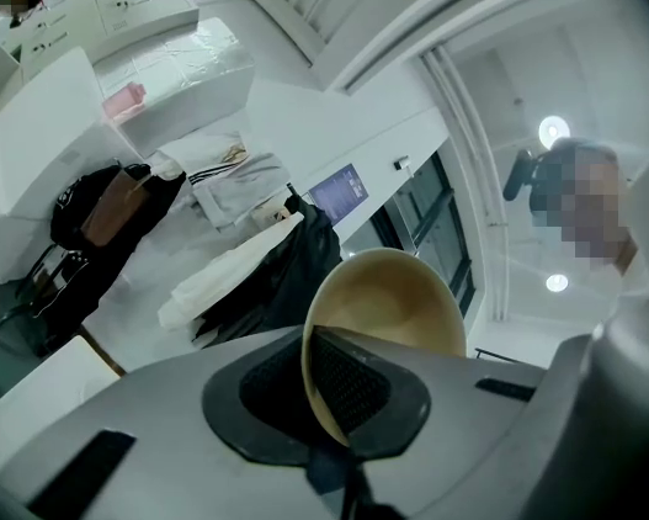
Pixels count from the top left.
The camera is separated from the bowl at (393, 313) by 14.7 centimetres.
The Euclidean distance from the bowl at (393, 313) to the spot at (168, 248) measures 104.4 centimetres.
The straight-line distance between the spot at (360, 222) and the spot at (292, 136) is 77.6 centimetres.
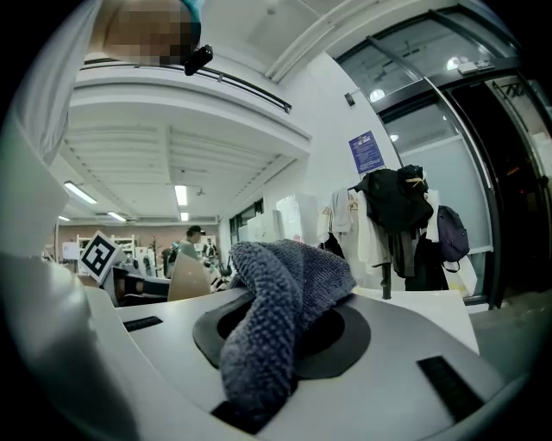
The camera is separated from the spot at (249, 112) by 126.5 centimetres.
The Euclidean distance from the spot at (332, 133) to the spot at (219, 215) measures 520.6 centimetres.
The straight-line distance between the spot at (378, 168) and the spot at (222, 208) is 482.0 centimetres.
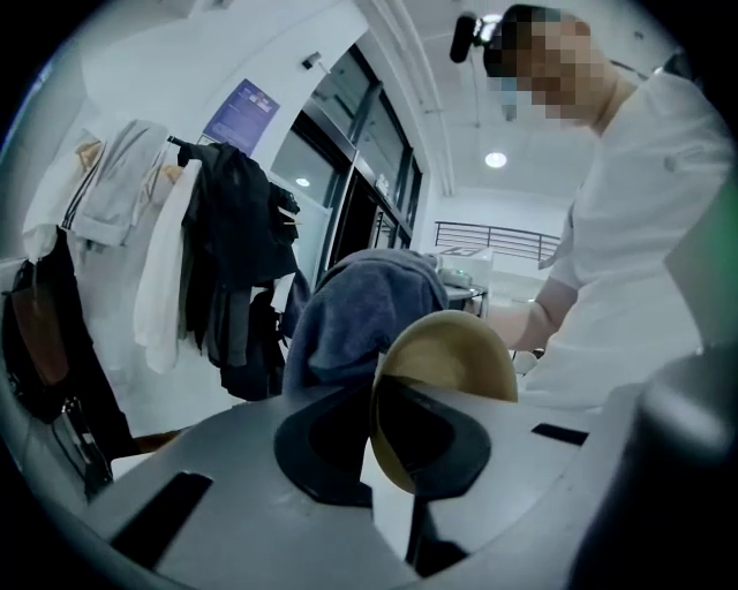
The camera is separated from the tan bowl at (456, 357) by 12.9 centimetres.
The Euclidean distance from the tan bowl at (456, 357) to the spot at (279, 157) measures 185.2 centimetres.
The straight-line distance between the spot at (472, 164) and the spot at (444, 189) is 118.5 centimetres.
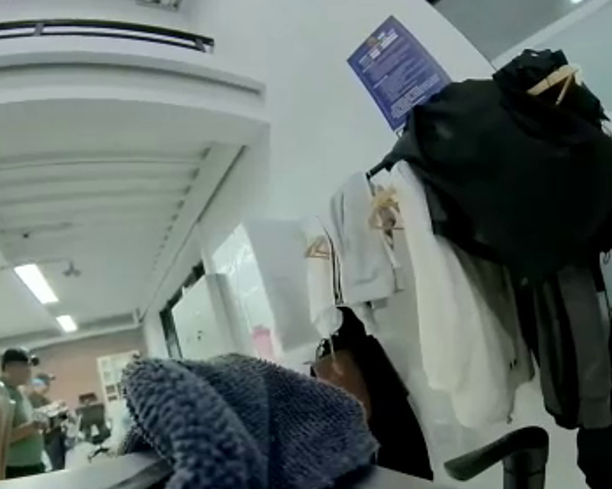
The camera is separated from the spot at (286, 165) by 158.7 centimetres.
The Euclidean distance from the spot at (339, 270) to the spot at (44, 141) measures 160.7 centimetres.
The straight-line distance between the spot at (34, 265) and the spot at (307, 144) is 242.0 centimetres.
